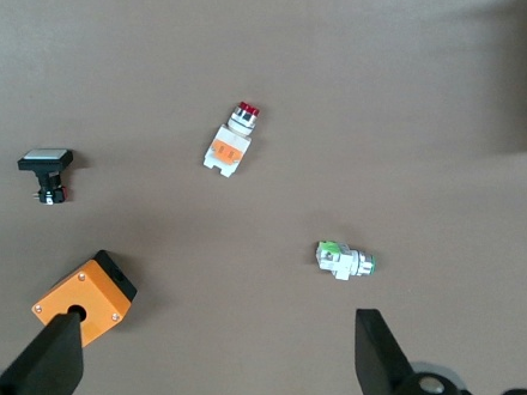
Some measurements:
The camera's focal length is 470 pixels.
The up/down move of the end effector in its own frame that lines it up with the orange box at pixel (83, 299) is 13.4 cm down.
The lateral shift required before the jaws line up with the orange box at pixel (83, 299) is 17.3 cm left.
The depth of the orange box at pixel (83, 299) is 50.4 cm.
